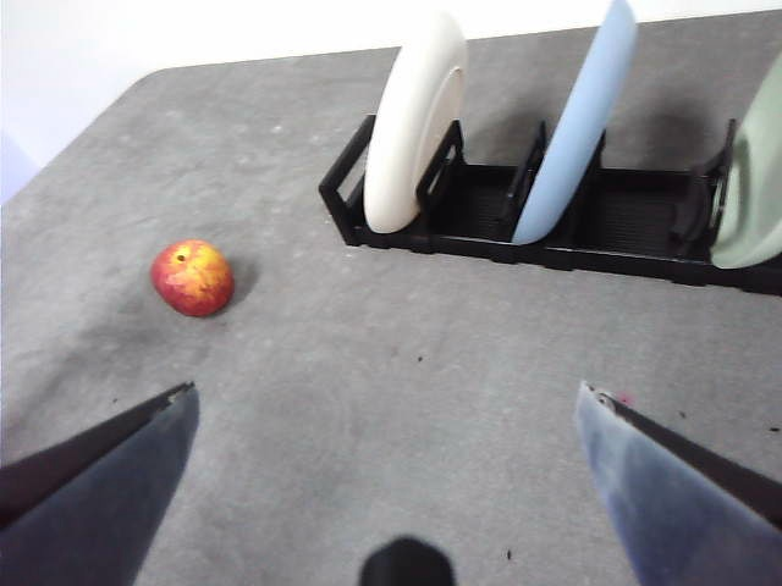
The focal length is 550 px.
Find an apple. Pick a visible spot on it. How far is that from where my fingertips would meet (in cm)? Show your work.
Where the fingertips would meet: pixel (400, 397), depth ≈ 13.4 cm
Apple: pixel (191, 275), depth ≈ 52.3 cm
Ahead = object depth - fingertip depth = 52.3 - 13.4 = 38.9 cm
Right of the fingertips ≈ -19.8 cm
Down from the fingertips ≈ -4.1 cm
Distance = √(ahead² + right² + down²) = √(38.9² + (-19.8)² + (-4.1)²) = 43.8 cm
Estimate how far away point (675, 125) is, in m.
0.551
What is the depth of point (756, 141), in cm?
44.5
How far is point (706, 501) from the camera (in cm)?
8.1
